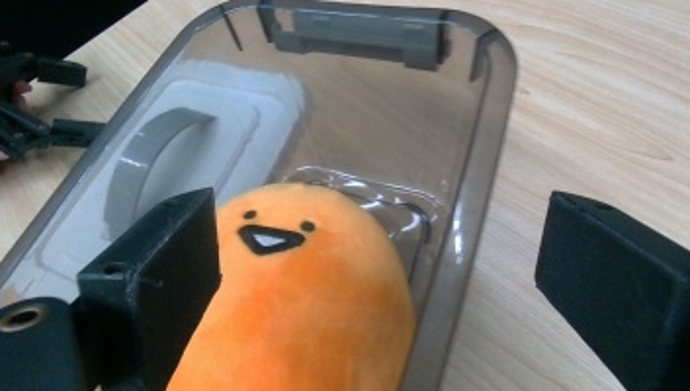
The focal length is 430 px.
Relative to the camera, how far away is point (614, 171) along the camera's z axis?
0.895ft

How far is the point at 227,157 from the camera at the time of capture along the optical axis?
33.8cm

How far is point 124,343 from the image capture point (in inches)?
2.56

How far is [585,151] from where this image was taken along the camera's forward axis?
283 millimetres

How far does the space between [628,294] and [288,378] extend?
0.358ft

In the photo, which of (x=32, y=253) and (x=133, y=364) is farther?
(x=32, y=253)

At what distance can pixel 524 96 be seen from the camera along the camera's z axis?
1.036 ft

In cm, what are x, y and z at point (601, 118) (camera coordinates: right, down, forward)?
(17.6, -5.3, 29.4)

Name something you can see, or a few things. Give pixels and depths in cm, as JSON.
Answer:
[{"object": "toy", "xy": [303, 313], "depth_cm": 15.5}, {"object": "container", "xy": [483, 108], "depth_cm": 15.7}]

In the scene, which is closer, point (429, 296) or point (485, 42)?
point (429, 296)

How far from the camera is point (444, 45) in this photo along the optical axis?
0.19m

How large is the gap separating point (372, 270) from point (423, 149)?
0.509ft

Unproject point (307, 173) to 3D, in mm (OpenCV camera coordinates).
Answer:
(-28, -17, 315)

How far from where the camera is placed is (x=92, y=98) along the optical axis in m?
0.41

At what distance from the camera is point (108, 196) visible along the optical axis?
0.29 m

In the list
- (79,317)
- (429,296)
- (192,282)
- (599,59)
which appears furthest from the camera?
(599,59)

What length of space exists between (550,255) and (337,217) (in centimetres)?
10.0

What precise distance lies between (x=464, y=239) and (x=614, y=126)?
0.22 m
